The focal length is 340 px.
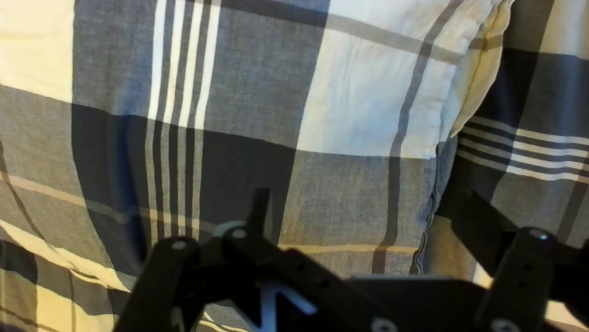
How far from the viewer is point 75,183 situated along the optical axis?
0.795 feet

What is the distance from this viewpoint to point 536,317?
71 millimetres

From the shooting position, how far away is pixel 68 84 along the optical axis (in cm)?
22.0

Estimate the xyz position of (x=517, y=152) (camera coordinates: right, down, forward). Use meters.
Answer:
(0.187, -0.012, 0.286)

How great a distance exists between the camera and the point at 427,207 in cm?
24.8

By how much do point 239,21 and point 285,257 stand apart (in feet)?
0.484

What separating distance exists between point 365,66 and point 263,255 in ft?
0.470

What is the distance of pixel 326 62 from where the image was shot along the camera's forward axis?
0.195m

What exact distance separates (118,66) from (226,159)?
0.280 feet

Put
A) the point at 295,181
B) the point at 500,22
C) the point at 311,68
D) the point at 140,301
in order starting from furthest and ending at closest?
1. the point at 500,22
2. the point at 295,181
3. the point at 311,68
4. the point at 140,301

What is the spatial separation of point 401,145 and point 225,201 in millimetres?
128

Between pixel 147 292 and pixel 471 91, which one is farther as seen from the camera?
pixel 471 91

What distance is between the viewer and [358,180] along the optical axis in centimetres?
23.0

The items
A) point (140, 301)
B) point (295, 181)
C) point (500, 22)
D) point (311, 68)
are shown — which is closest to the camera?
point (140, 301)

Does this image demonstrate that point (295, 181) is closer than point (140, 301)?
No

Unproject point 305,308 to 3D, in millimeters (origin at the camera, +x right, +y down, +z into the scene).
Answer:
(2, 33, 80)

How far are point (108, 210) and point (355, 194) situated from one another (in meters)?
0.176

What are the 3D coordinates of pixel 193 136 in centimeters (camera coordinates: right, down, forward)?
(-6.5, -2.0, 21.3)

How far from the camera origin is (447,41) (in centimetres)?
22.2

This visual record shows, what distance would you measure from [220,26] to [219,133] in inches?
2.45

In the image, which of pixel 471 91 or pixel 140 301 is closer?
pixel 140 301

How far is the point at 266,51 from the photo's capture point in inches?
7.71

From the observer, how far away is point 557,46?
0.260 meters
